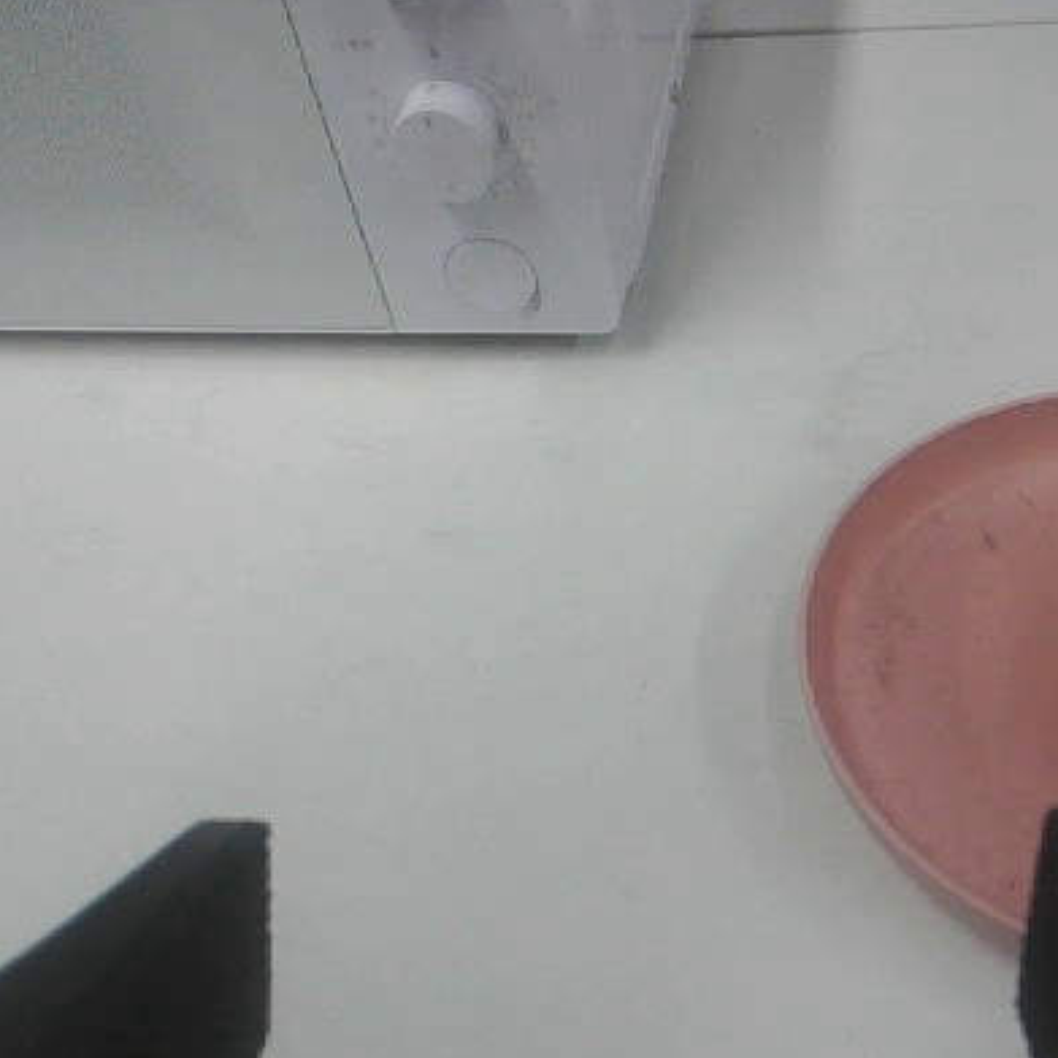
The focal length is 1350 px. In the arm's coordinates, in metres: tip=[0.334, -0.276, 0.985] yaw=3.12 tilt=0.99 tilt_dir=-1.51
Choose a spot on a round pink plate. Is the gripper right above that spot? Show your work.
Round pink plate: pixel (948, 642)
Where the gripper would land: below the image
Error right in the image ≈ 0.071 m
Error up in the image ≈ 0.187 m
Image right, in the arm's axes = (cos(yaw), sin(yaw)) = (cos(3.12), sin(3.12)) = (-1.000, 0.022)
Image up, in the arm's axes = (-sin(yaw), cos(yaw)) = (-0.022, -1.000)
Move = error right * image right + error up * image up = 0.071 * (-1.000, 0.022) + 0.187 * (-0.022, -1.000) = (-0.075, -0.185) m
New position = tip + move = (0.334, -0.276) + (-0.075, -0.185) = (0.259, -0.461) m
Distance to move = sqrt((-0.075)^2 + (-0.185)^2) = 0.200 m
Lined up (within 0.02 m)? 0.200 >= 0.02, so no
